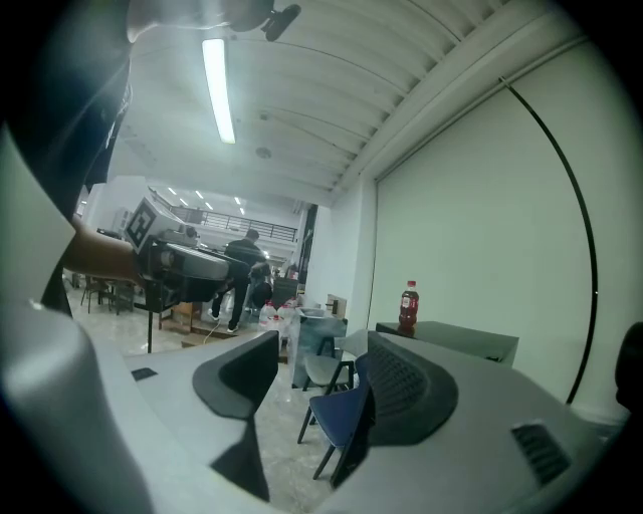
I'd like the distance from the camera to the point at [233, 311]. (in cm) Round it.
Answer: 196
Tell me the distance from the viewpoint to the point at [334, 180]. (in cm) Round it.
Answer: 249
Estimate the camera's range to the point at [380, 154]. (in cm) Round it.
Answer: 150
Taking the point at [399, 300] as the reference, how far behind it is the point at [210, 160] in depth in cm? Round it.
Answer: 82
